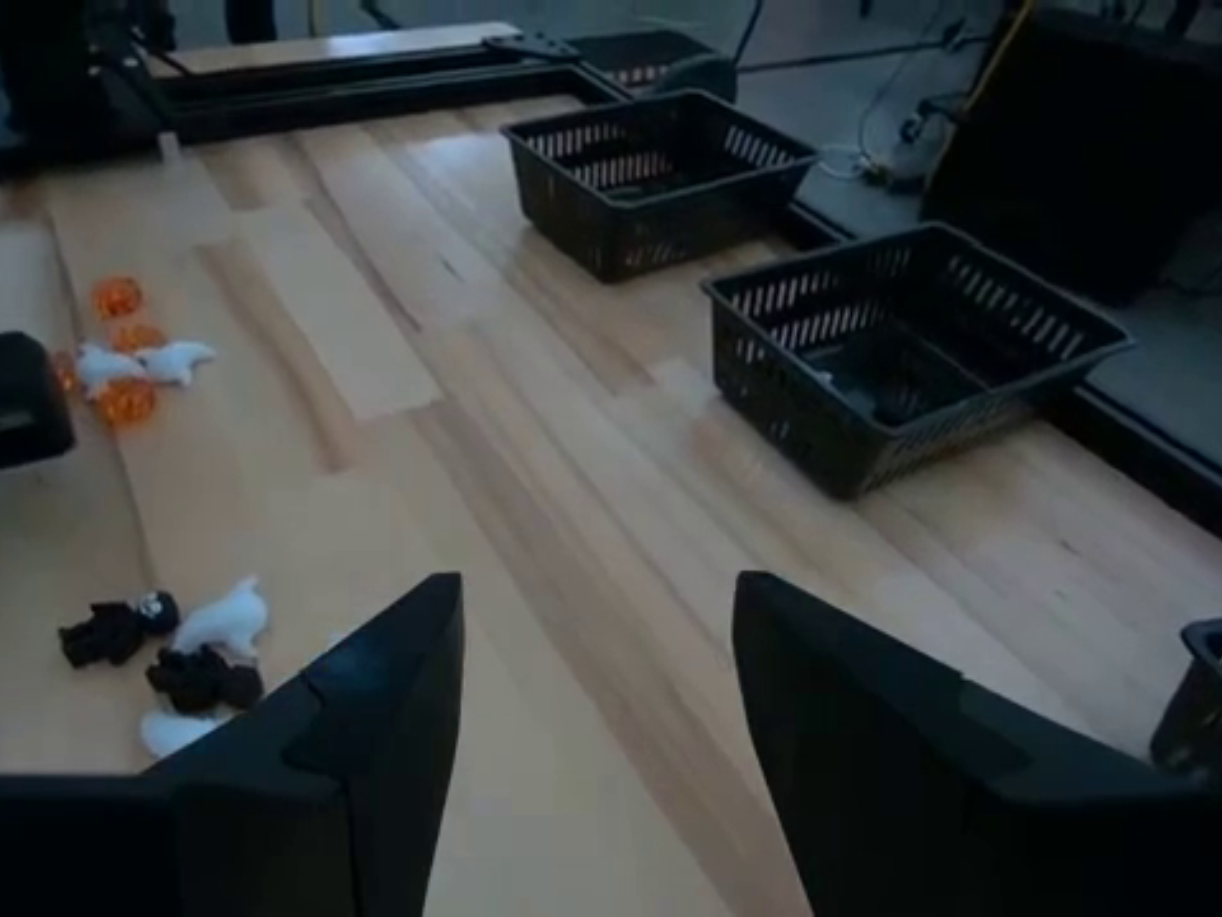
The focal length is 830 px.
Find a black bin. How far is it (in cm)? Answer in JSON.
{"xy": [899, 345], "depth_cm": 42.5}
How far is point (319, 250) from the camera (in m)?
0.456
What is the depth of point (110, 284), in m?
0.407
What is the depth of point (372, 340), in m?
0.401
